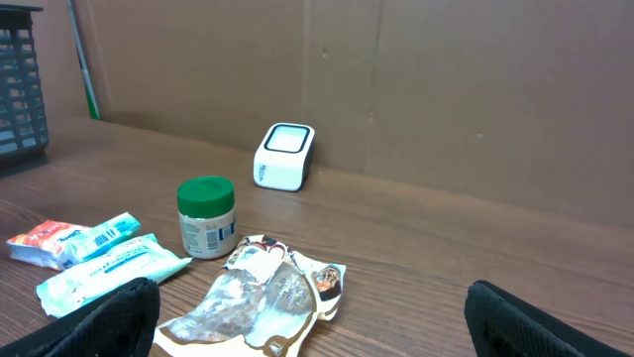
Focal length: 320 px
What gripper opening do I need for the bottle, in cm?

Around 6.3 cm.

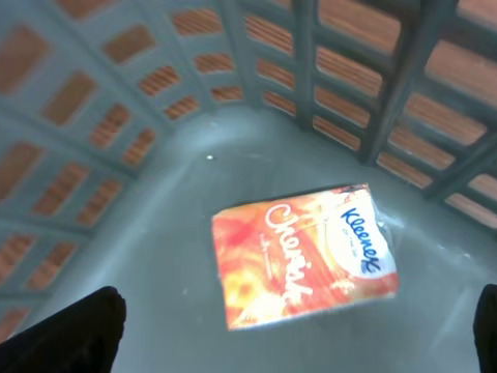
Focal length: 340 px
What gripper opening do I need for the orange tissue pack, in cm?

Around 5.0 cm.

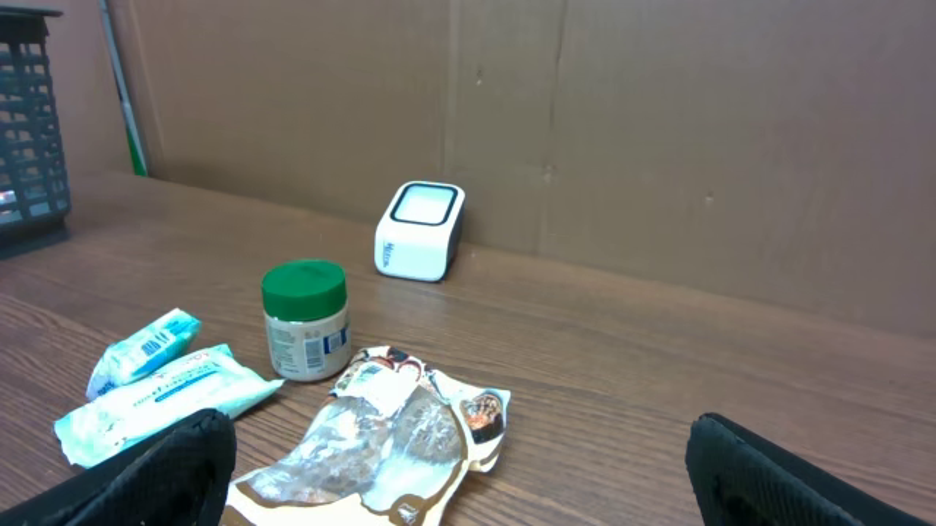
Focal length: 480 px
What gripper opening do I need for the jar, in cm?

Around 6.1 cm.

